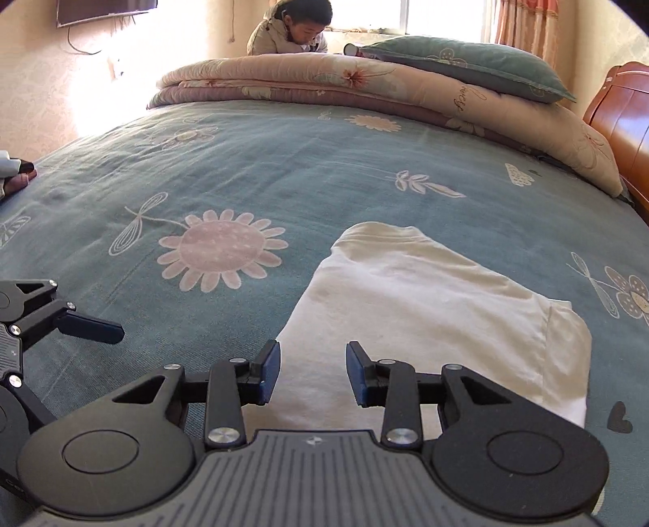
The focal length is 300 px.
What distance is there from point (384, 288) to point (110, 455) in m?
0.21

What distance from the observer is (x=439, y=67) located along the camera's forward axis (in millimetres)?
717

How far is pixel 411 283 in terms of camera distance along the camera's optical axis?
234 millimetres

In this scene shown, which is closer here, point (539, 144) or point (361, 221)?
point (361, 221)

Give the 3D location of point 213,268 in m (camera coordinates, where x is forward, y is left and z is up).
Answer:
(0.277, 0.095, 0.009)

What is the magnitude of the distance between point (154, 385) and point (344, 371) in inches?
4.67

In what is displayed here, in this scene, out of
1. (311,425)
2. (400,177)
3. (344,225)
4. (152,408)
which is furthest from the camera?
(400,177)

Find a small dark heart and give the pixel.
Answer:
(617, 419)

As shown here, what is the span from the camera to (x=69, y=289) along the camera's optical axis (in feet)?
0.82

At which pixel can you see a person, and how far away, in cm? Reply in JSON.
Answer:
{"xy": [291, 28], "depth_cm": 100.1}

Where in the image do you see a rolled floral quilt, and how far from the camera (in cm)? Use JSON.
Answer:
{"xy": [366, 88], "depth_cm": 78.0}

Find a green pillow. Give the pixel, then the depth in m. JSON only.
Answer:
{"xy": [466, 65], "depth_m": 0.668}

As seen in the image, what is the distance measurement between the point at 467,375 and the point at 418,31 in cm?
271.0

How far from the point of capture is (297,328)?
0.20 m

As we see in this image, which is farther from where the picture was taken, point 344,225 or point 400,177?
point 400,177

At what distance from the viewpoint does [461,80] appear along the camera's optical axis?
70.4 cm

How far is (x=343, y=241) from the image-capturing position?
28.1cm

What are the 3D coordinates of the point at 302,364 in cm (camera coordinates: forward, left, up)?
(17.9, 0.7, -5.2)

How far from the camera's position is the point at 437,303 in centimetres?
21.4

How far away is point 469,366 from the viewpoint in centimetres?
17.4

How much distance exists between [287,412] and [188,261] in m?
0.19
